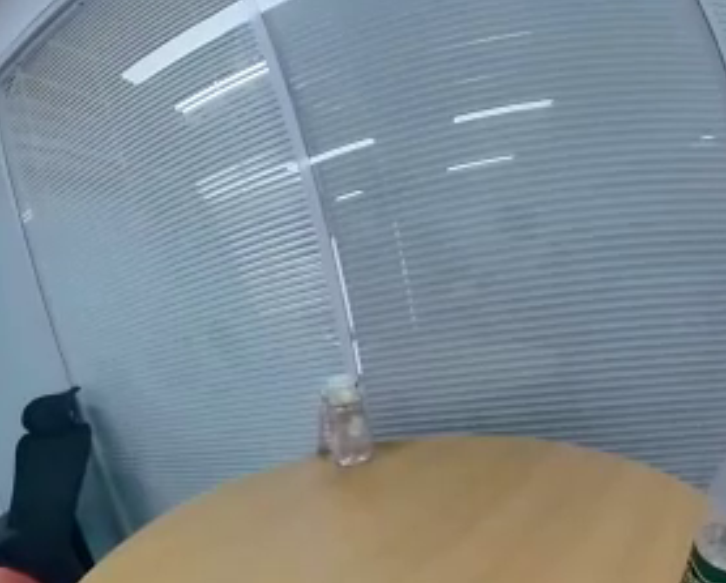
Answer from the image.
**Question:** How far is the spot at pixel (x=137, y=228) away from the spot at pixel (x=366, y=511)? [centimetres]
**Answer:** About 102.9 centimetres.

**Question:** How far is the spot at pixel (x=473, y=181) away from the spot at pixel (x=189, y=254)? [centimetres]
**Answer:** About 74.7 centimetres.

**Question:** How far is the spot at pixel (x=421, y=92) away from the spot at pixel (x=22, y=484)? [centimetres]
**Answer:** About 170.9 centimetres.

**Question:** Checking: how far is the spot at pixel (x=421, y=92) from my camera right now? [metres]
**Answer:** About 0.992 metres.

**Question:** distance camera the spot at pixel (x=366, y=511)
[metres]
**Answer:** About 0.571 metres.

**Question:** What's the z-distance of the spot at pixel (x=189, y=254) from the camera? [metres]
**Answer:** About 1.080 metres.

